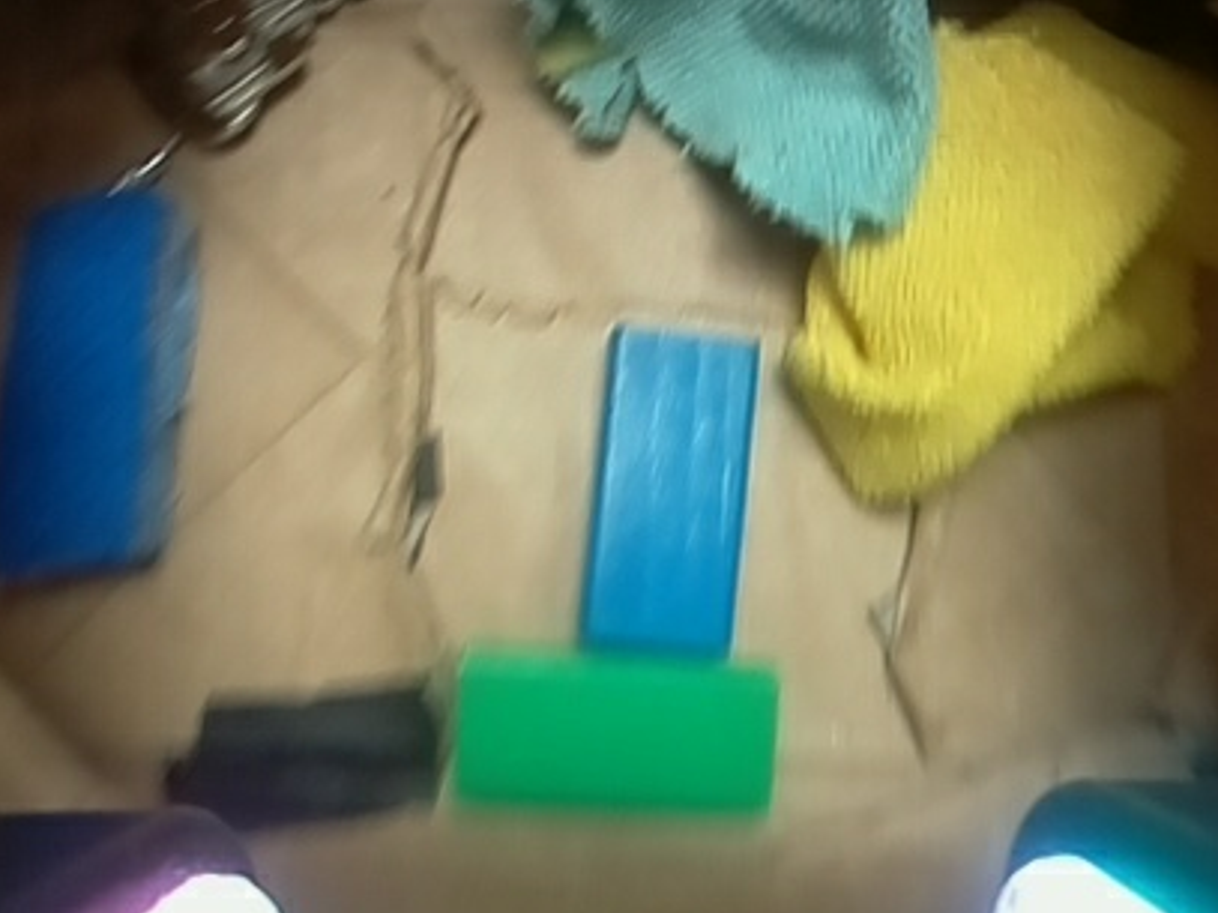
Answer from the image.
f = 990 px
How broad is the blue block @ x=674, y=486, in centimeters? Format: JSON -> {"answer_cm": 2.9}
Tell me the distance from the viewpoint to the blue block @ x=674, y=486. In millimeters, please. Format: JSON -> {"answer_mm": 189}
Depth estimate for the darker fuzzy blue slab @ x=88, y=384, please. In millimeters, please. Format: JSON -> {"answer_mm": 180}
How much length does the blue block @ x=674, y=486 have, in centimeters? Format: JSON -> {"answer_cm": 6.2}
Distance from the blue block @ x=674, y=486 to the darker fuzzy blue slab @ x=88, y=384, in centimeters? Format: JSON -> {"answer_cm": 11.1}
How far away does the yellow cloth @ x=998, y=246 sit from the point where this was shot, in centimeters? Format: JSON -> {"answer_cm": 16.9}
